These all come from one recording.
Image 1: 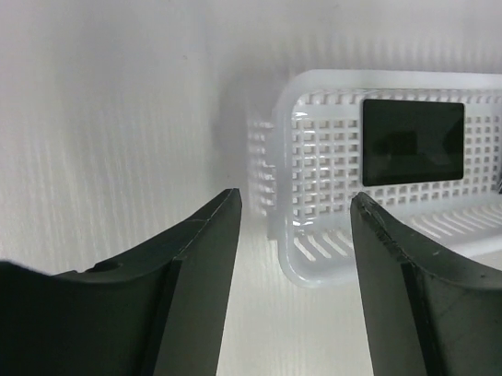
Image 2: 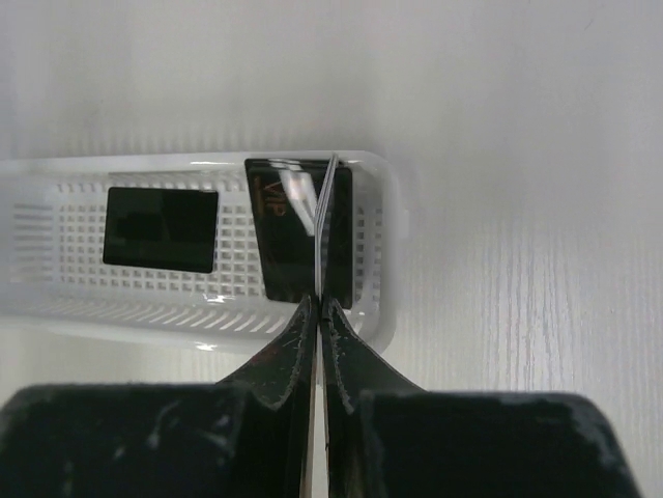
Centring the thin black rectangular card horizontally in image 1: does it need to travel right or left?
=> left
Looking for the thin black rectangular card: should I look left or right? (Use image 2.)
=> left
